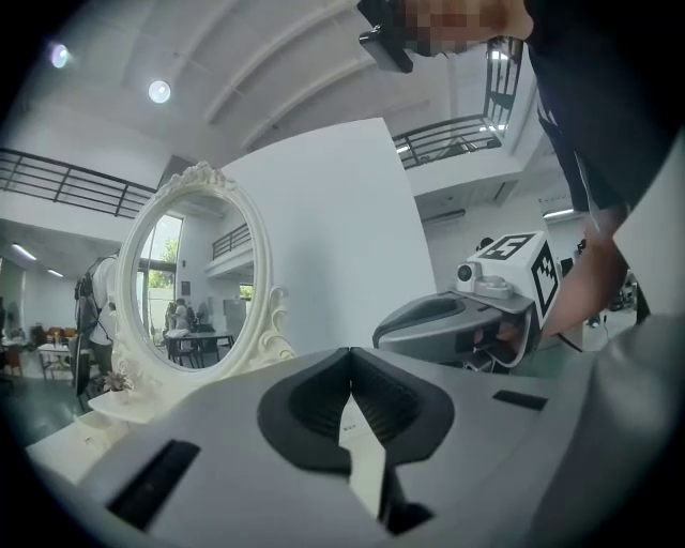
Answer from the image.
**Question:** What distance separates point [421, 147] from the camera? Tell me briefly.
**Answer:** Its depth is about 2.123 m.

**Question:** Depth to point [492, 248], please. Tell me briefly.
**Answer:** Point [492, 248] sits about 0.144 m away.

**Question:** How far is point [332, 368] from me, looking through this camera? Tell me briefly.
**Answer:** 0.084 m.

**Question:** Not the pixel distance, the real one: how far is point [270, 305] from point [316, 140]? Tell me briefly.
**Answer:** Close to 1.043 m.

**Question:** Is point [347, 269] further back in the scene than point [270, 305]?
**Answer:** Yes

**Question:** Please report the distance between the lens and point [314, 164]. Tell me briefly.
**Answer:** About 0.840 m.

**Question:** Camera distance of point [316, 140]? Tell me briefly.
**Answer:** Roughly 0.868 m.

